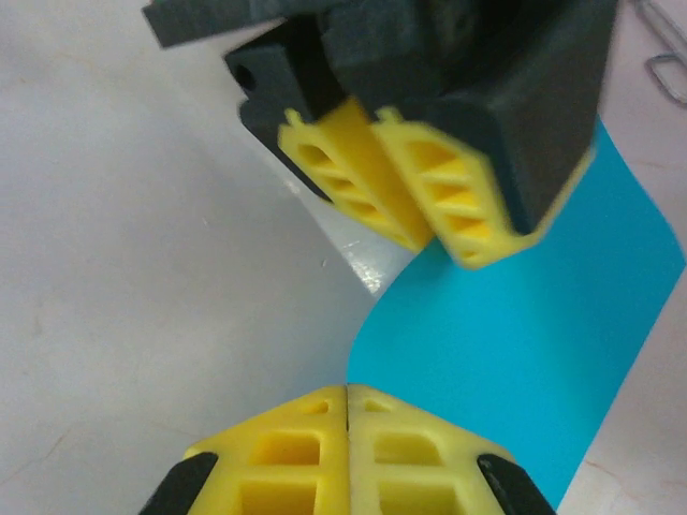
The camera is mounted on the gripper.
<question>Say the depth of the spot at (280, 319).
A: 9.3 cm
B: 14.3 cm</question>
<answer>B</answer>
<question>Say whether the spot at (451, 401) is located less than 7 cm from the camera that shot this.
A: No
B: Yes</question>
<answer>A</answer>
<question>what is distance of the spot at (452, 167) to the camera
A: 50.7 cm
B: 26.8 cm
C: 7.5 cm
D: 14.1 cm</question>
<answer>C</answer>
